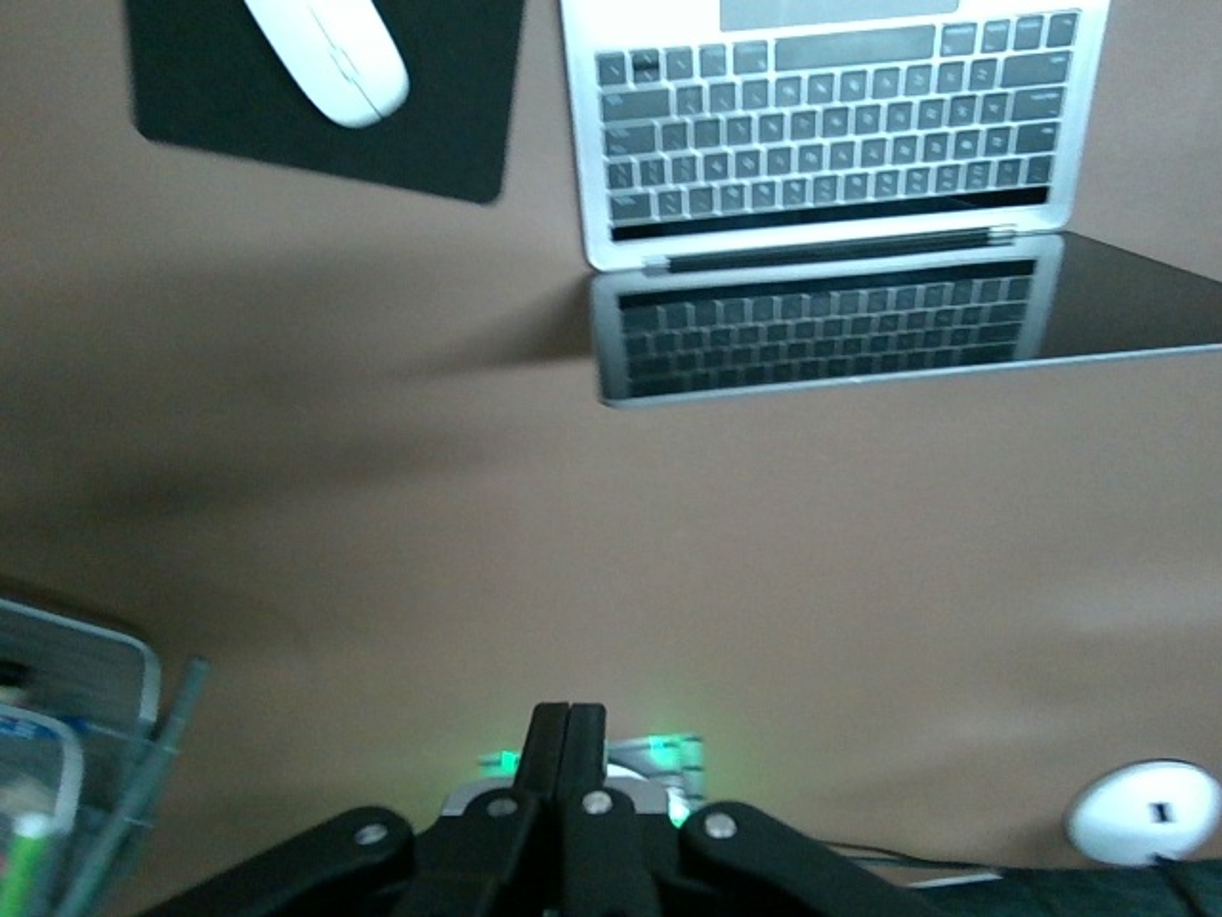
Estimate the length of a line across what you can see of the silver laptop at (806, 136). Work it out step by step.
Real size: about 30.2 cm
Opposite edges: (575, 136), (1083, 136)
Size in pixels = 1083 - 575 = 508 px
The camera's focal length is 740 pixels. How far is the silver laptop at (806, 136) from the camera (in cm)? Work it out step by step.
Distance from the camera = focal length * real size / size in pixels = 740 * 30.2 / 508 = 44.0 cm
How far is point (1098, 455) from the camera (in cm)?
54.2
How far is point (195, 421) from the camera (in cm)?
49.1
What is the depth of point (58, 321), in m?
0.457
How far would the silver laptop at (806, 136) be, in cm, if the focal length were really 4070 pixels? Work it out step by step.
Distance from the camera = focal length * real size / size in pixels = 4070 * 30.2 / 508 = 242.0 cm
